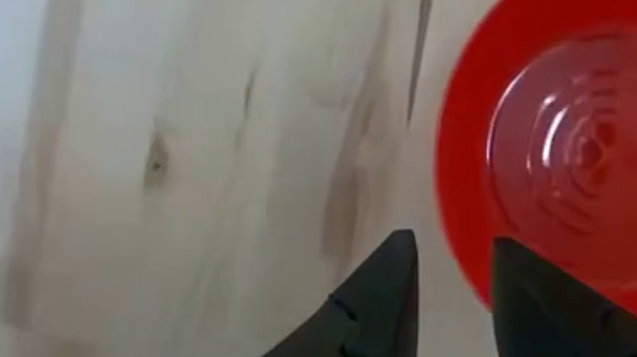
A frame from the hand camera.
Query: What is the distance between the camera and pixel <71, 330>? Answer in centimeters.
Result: About 21.2cm
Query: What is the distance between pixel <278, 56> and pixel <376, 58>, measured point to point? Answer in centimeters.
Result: About 3.3cm
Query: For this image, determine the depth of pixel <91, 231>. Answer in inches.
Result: About 8.2in
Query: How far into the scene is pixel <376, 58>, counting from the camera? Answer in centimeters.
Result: About 18.3cm
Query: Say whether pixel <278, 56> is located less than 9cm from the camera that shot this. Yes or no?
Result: No
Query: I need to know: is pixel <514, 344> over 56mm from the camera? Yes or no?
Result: Yes
